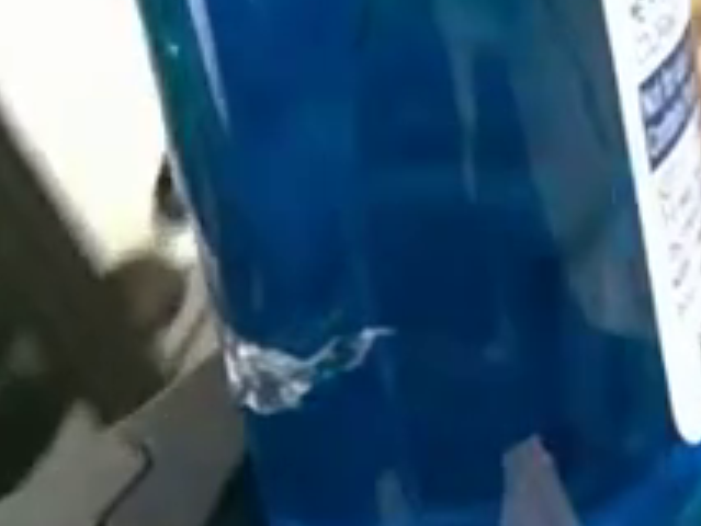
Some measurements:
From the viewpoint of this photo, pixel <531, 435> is 0.074 metres away.
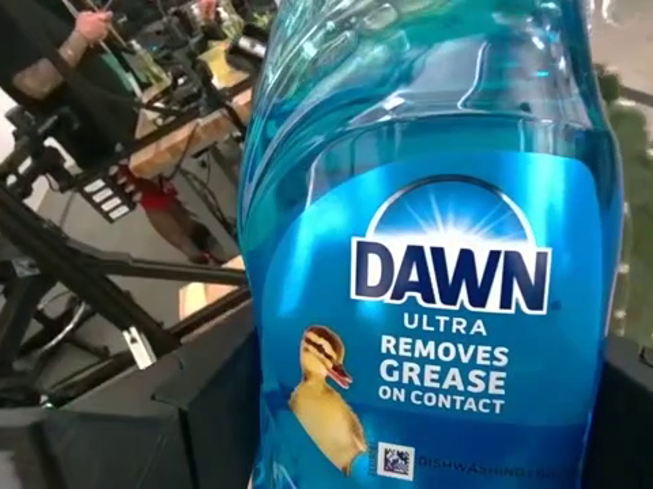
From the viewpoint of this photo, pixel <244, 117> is 1.576 metres away.
